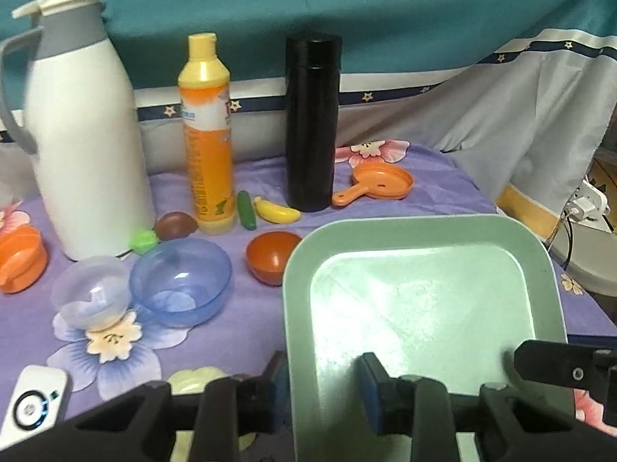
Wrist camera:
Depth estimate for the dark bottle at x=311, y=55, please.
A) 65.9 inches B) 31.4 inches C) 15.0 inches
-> C
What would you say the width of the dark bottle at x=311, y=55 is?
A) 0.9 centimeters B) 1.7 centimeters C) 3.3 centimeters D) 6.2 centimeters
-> D
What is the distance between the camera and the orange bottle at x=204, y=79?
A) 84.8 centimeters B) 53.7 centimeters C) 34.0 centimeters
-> C
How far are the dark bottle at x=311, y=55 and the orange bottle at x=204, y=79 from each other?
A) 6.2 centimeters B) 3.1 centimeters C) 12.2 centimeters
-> C
